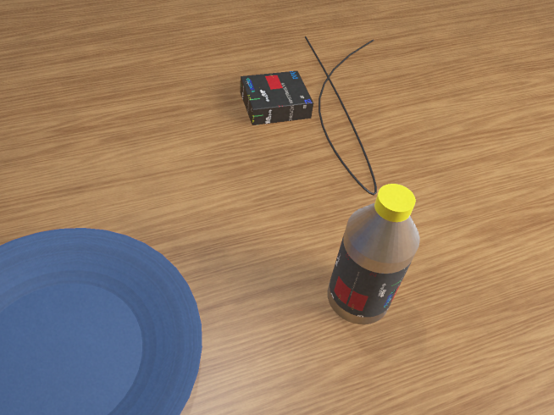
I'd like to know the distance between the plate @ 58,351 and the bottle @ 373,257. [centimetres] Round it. 30 centimetres
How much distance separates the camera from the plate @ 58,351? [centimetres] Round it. 47 centimetres
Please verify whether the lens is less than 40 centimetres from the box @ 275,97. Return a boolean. false
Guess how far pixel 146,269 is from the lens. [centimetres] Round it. 52 centimetres
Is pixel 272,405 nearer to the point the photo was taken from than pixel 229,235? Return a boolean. true
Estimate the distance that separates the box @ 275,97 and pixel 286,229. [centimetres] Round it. 20 centimetres
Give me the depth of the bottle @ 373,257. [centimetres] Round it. 44 centimetres
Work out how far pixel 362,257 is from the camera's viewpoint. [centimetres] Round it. 45 centimetres
